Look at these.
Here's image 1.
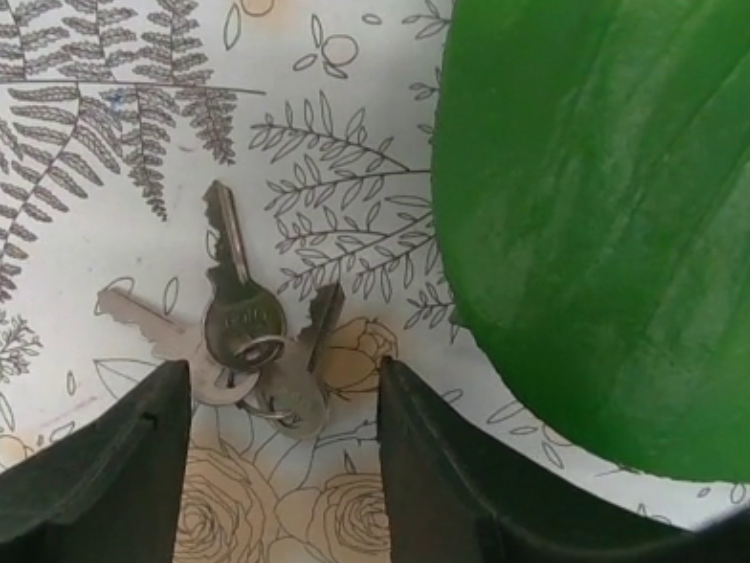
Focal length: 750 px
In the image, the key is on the left.
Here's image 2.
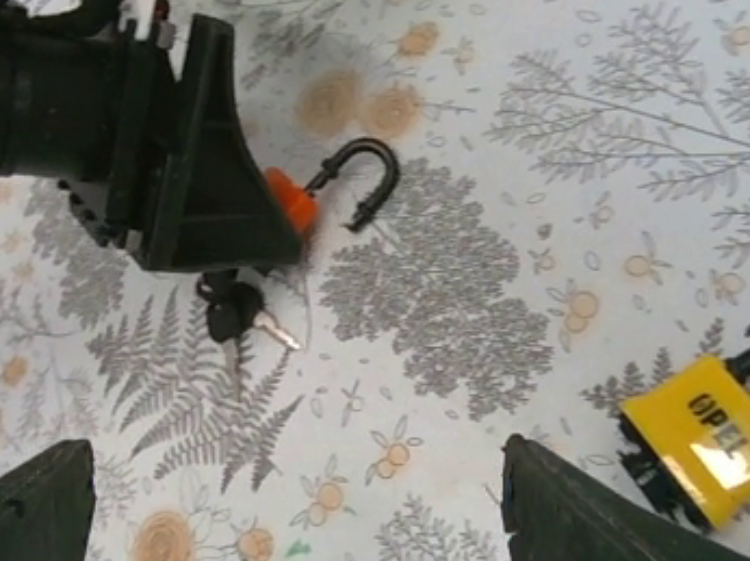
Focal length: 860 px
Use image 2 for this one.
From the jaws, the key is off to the left as seen in the photo.
